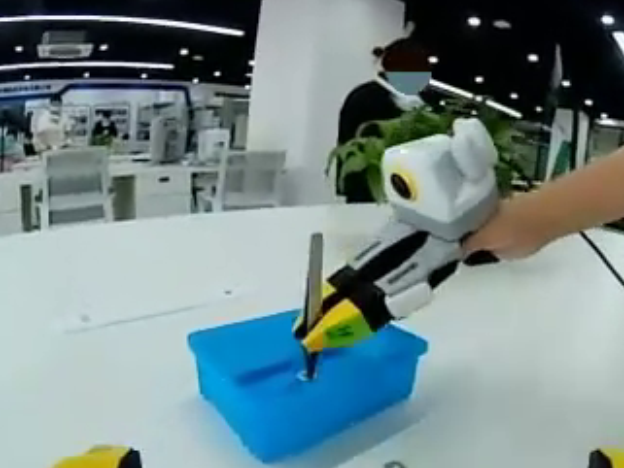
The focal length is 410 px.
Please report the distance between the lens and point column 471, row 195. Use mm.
About 274 millimetres
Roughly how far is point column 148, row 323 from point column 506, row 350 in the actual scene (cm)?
About 41.7 centimetres
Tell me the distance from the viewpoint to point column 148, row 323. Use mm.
About 446 millimetres
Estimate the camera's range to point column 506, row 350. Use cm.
About 41.9 centimetres
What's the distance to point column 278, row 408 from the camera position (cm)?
About 23.9 centimetres
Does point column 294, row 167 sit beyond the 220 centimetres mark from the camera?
Yes
